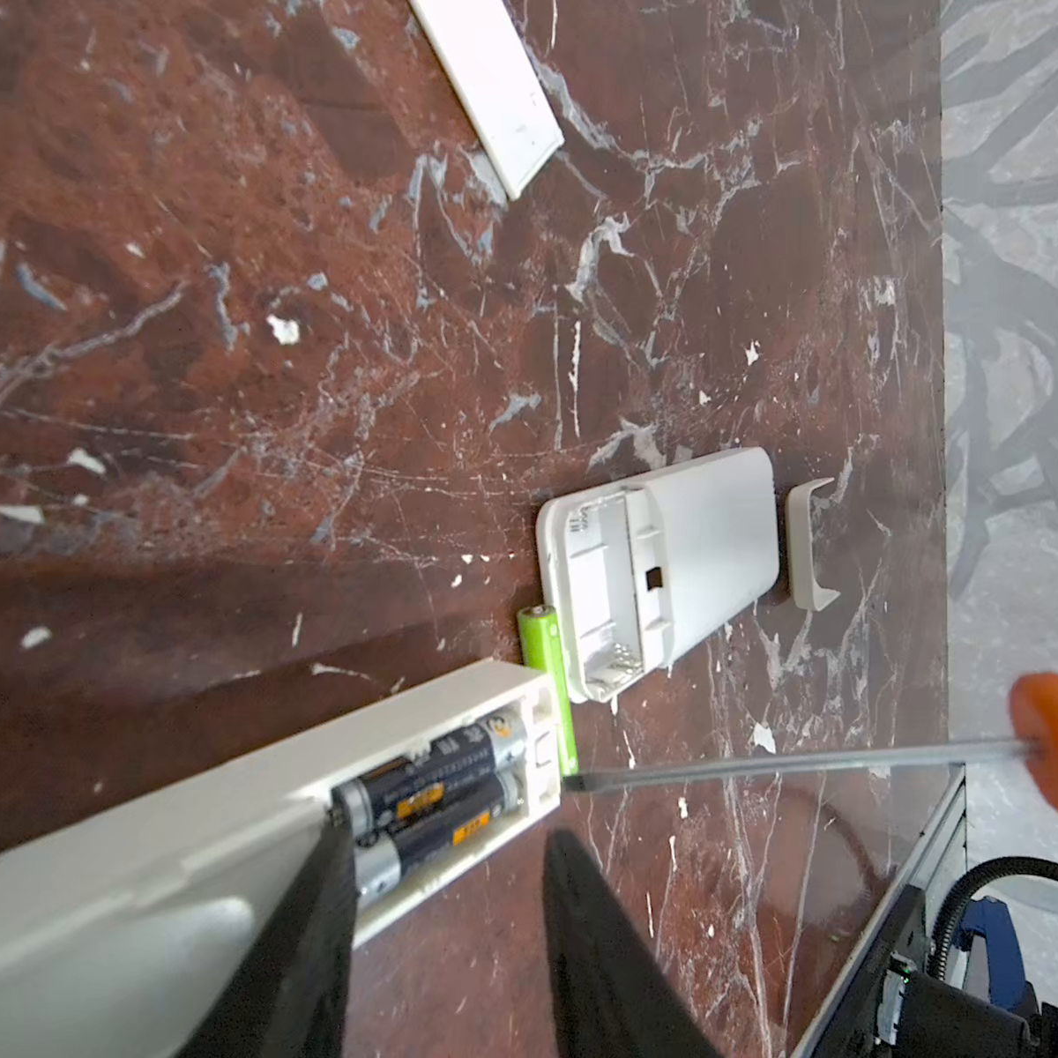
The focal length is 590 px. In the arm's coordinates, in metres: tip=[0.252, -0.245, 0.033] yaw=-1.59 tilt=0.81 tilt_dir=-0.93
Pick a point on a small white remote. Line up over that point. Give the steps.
Small white remote: pixel (664, 567)
Going straight down, the gripper lands at: (402, 845)
Error right in the picture ≈ 0.102 m
Error up in the picture ≈ 0.040 m
Picture right, in the arm's axes = (cos(yaw), sin(yaw)) = (cos(-1.59), sin(-1.59)) = (-0.019, -1.000)
Picture up, in the arm's axes = (-sin(yaw), cos(yaw)) = (1.000, -0.019)
Move = error right · picture right + error up · picture up = 0.102 · (-0.019, -1.000) + 0.040 · (1.000, -0.019) = (0.038, -0.103) m
Target = tip + move = (0.252, -0.245) + (0.038, -0.103) = (0.290, -0.348) m
Distance to move = √(0.038² + (-0.103)²) = 0.110 m
Already lined up (within 0.02 m)? 0.110 ≥ 0.02, so no
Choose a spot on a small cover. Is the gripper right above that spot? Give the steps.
Small cover: pixel (802, 549)
Going straight down, the gripper lands at: (402, 845)
Error right in the picture ≈ 0.243 m
Error up in the picture ≈ 0.040 m
Picture right, in the arm's axes = (cos(yaw), sin(yaw)) = (cos(-1.59), sin(-1.59)) = (-0.019, -1.000)
Picture up, in the arm's axes = (-sin(yaw), cos(yaw)) = (1.000, -0.019)
Move = error right · picture right + error up · picture up = 0.243 · (-0.019, -1.000) + 0.040 · (1.000, -0.019) = (0.035, -0.244) m
Target = tip + move = (0.252, -0.245) + (0.035, -0.244) = (0.287, -0.489) m
Distance to move = √(0.035² + (-0.244)²) = 0.246 m
Lined up (within 0.02 m)? 0.246 ≥ 0.02, so no
